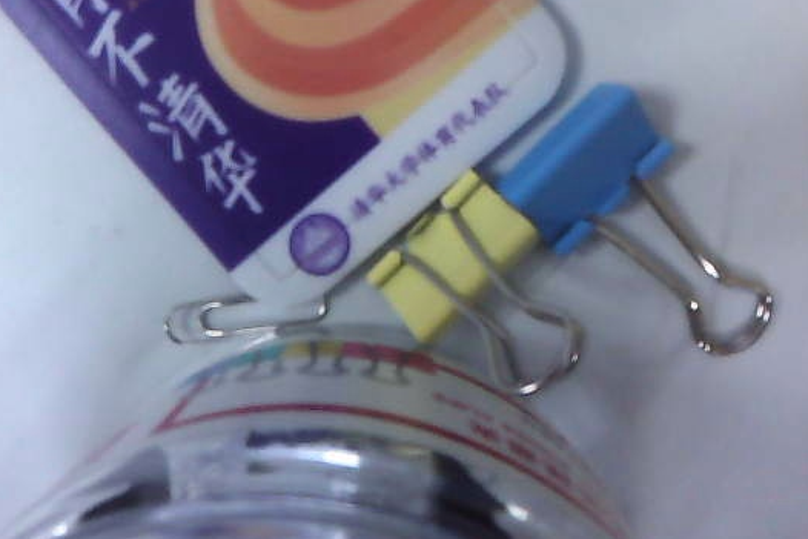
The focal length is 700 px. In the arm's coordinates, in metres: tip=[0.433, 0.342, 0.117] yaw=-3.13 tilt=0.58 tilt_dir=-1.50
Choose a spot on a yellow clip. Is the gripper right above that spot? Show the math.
Yellow clip: at (507, 237)
Going straight down, the gripper lands at: (303, 449)
Error right in the picture ≈ 0.030 m
Error up in the picture ≈ 0.029 m
Picture right, in the arm's axes = (cos(yaw), sin(yaw)) = (cos(-3.13), sin(-3.13)) = (-1.000, -0.012)
Picture up, in the arm's axes = (-sin(yaw), cos(yaw)) = (0.012, -1.000)
Move = error right · picture right + error up · picture up = 0.030 · (-1.000, -0.012) + 0.029 · (0.012, -1.000) = (-0.030, -0.029) m
New position = tip + move = (0.433, 0.342) + (-0.030, -0.029) = (0.403, 0.313) m
Length of the move = √((-0.030)² + (-0.029)²) = 0.042 m
Lined up (within 0.02 m)? 0.042 ≥ 0.02, so no
